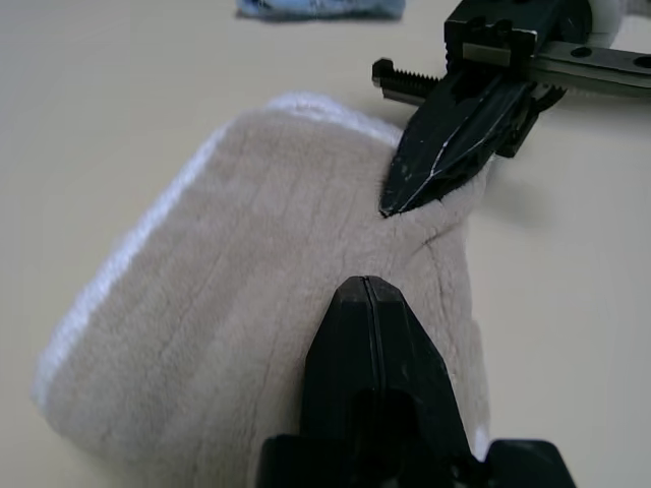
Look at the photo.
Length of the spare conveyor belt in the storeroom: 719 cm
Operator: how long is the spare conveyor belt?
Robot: 719 cm
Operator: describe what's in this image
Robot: Two black gripper tools are at a beige, white-edged cloth lying on a pale surface, with a bit of something blue at the top edge.
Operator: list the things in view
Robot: beige cloth, two black grippers, pale tabletop, blue item at top
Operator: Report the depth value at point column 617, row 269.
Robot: Looking through the camera, point column 617, row 269 is about 18 centimeters away.
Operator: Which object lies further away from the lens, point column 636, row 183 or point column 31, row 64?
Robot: Of the pair point column 636, row 183 and point column 31, row 64, the one farther out is point column 31, row 64.
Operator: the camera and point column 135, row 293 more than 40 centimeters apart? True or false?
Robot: false
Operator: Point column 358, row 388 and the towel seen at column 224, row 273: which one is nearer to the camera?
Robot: Depth-wise, of point column 358, row 388 and the towel seen at column 224, row 273, the nearer is point column 358, row 388.
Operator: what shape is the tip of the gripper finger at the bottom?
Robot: tapered, blunt point
